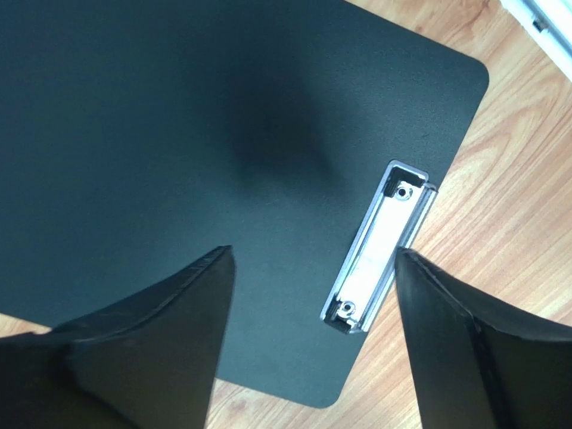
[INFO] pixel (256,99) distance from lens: 19.1 centimeters
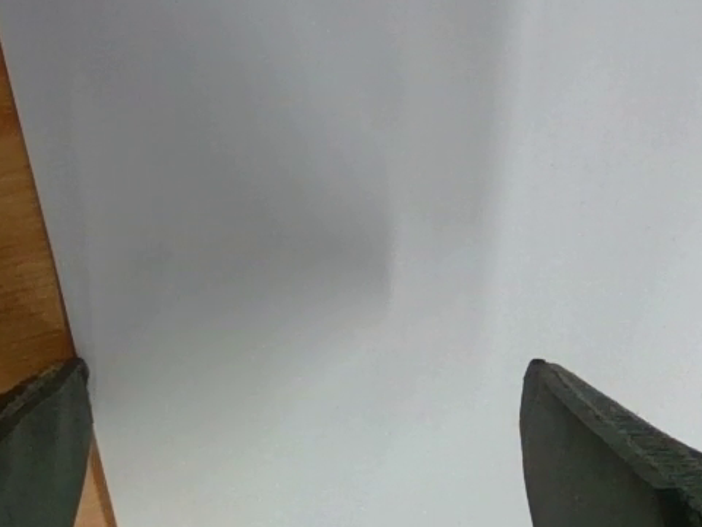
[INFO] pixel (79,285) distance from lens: 14.3 centimeters
